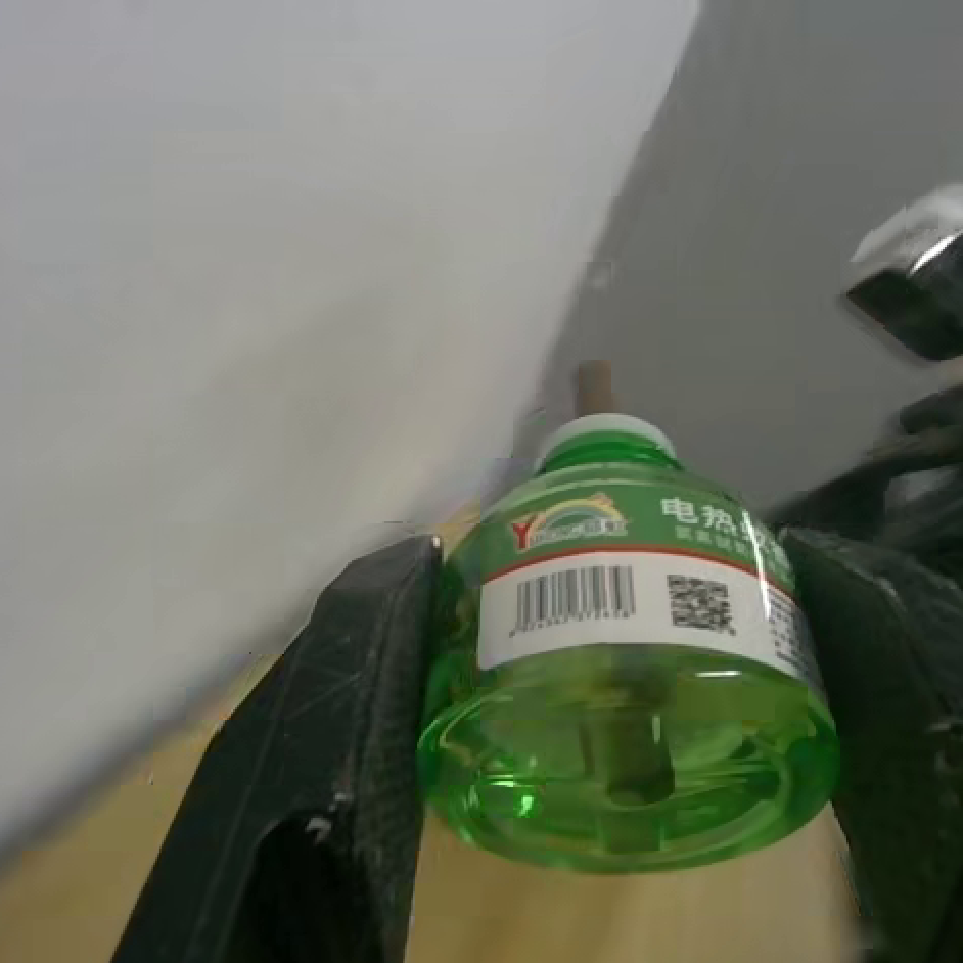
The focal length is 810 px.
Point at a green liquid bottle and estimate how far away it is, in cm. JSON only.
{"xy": [624, 655], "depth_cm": 7.1}
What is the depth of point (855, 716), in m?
0.076
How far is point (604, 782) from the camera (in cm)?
8.1
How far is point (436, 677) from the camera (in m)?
0.080
